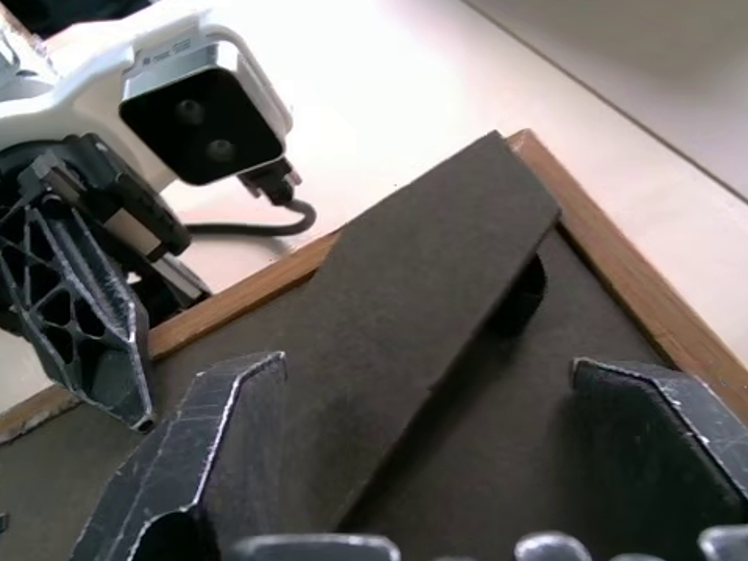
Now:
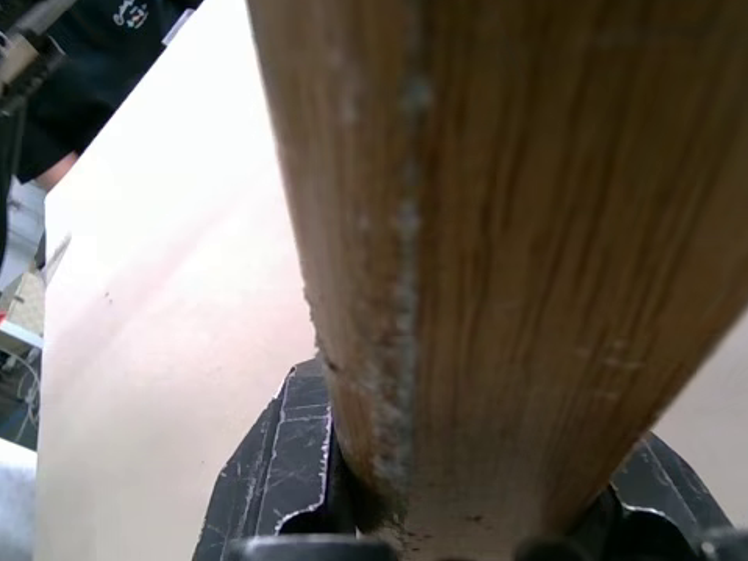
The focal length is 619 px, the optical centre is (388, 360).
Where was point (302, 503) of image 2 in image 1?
moved
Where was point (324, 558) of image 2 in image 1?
on the gripper
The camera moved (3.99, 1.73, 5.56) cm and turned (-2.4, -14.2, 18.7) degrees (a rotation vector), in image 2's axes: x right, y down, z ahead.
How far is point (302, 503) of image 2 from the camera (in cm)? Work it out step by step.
Same point in image 1: it moved, so can't triangulate
Depth by eye ≈ 6.4 cm
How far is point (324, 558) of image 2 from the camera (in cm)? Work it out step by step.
Same point in image 1: it moves with the camera, so can't triangulate
Depth by eye ≈ 6.1 cm
